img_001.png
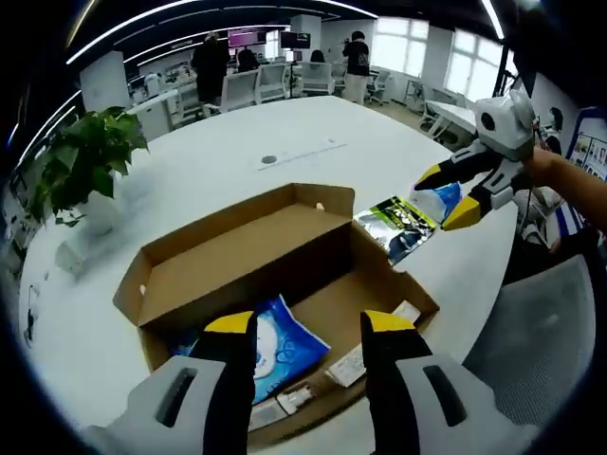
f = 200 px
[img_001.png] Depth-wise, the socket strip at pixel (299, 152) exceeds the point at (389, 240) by 19.2 centimeters.
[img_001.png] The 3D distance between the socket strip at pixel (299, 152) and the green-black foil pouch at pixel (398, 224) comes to 32.8 centimeters.
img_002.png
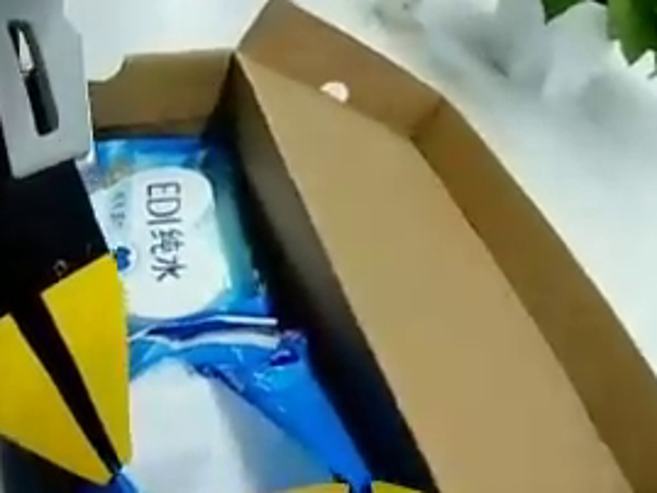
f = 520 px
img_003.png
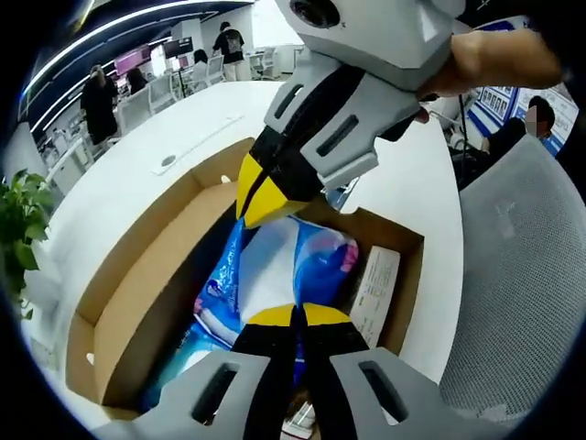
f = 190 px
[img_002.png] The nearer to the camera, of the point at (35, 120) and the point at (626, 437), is the point at (35, 120).
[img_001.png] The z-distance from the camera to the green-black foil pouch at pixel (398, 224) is 35.8 centimeters.
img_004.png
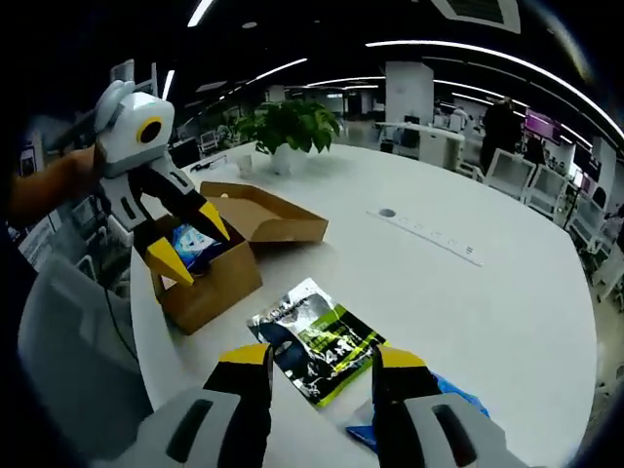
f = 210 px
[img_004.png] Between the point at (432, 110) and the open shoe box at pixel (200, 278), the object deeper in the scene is the point at (432, 110).
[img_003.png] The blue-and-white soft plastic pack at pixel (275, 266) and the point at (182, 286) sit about 7.5 centimeters from each other.
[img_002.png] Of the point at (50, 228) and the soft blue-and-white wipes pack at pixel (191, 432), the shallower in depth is the point at (50, 228).
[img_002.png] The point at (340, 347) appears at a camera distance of 16.4 centimeters.
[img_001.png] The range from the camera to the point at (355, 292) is 26.9 centimeters.
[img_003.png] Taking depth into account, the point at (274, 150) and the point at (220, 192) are 12.1 centimeters apart.
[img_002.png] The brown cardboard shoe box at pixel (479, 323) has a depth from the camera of 22.3 centimeters.
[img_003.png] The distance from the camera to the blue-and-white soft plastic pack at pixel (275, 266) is 13.2 centimeters.
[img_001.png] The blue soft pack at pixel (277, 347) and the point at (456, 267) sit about 33.2 centimeters from each other.
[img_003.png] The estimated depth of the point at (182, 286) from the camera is 12.1 centimeters.
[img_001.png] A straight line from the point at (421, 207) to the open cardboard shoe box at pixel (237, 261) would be 38.2 centimeters long.
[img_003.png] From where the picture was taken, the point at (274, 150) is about 10.7 centimeters away.
